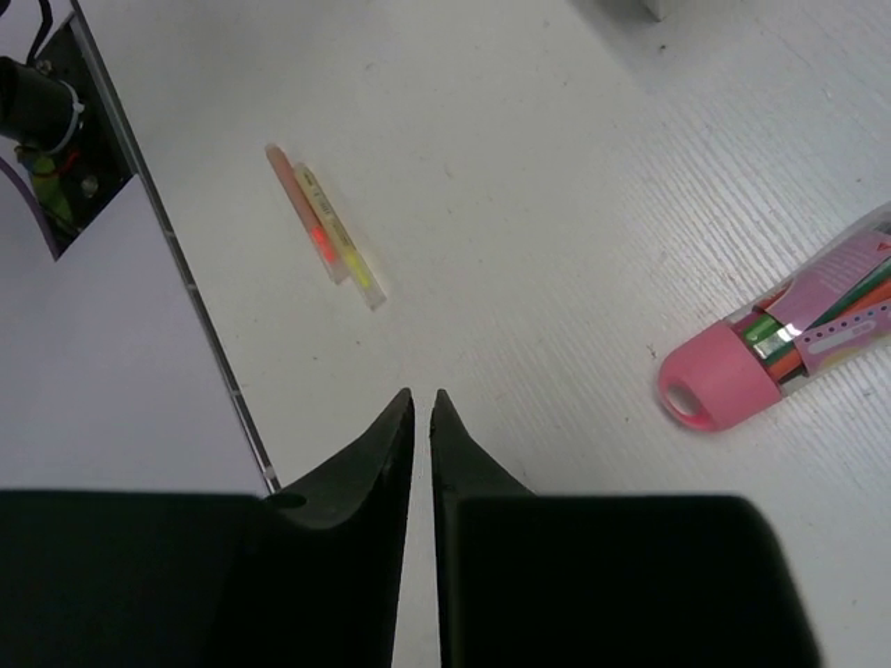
How far is it, along the gripper's heading, from the fingertips to the tube near [827, 313]? In cm, please. Leave out the unit. 6.1
The tube near [827, 313], left or right of the fingertips, and how much? In cm, please. Leave out the unit. Count right as positive. +15.5
